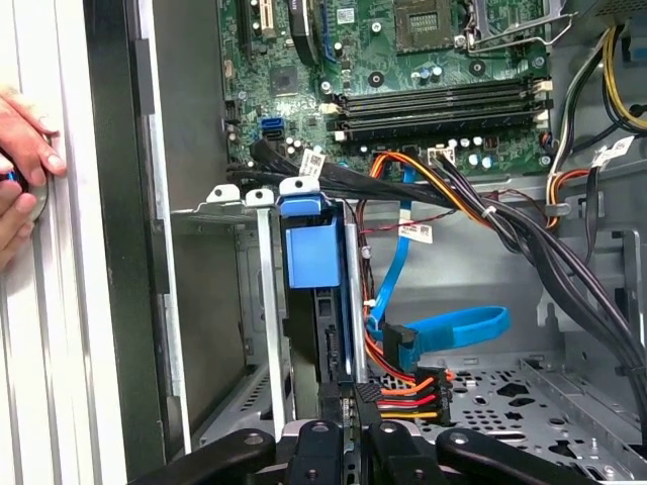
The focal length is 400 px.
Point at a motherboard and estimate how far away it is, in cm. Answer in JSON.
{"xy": [349, 80], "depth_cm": 30.9}
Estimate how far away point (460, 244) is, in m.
0.32
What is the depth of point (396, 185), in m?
0.25
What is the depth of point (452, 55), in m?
0.30
